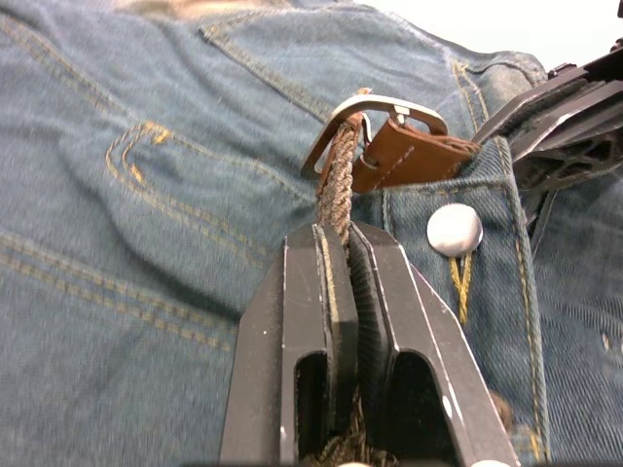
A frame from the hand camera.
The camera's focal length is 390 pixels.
The depth at the braided belt at (337, 185) is 3.9 inches.
The depth at the silvery buckle at (398, 105) is 4.6 inches.
The depth at point (147, 413) is 3.9 inches.
The depth at point (320, 54) is 10.1 inches.
The depth at point (79, 166) is 6.0 inches.
The depth at point (141, 64) is 8.3 inches.
The camera is separated from point (224, 197) by 5.9 inches.
